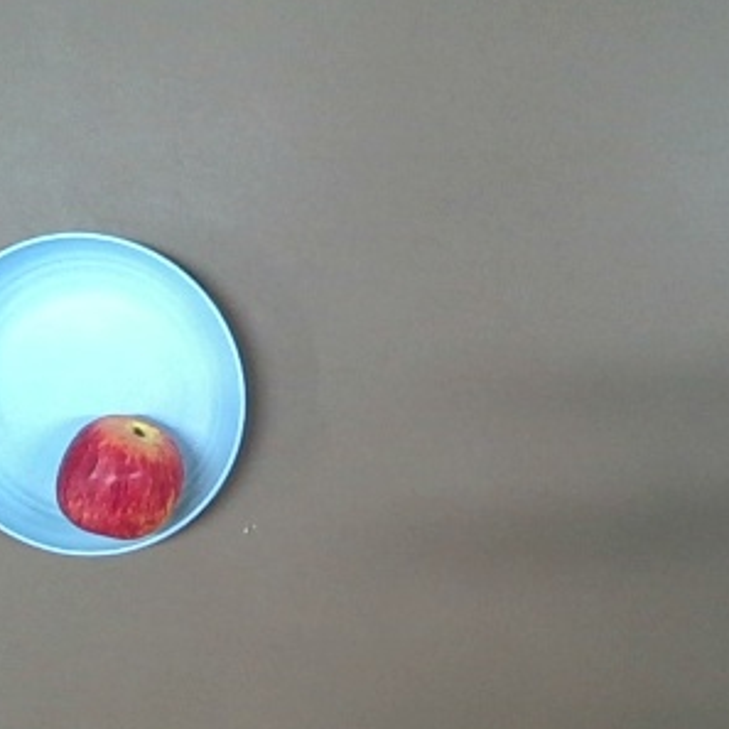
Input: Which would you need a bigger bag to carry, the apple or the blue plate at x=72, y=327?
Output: the blue plate
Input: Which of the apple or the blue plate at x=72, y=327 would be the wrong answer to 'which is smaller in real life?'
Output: the blue plate
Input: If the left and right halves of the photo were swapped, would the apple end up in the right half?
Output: yes
